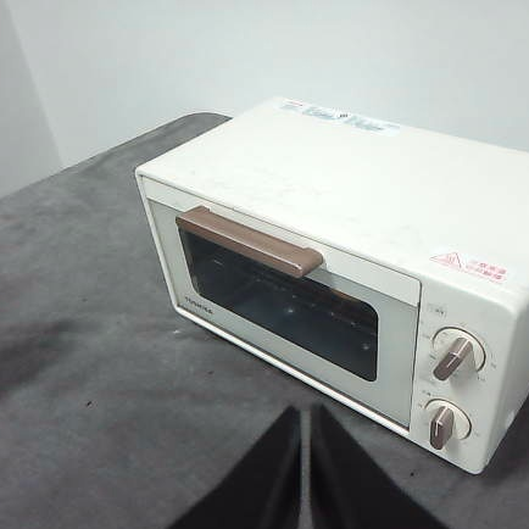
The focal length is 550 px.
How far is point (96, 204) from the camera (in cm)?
86.9
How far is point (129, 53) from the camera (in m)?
1.164
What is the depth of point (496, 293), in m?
0.342
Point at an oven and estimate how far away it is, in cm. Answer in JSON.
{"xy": [378, 269], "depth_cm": 38.5}
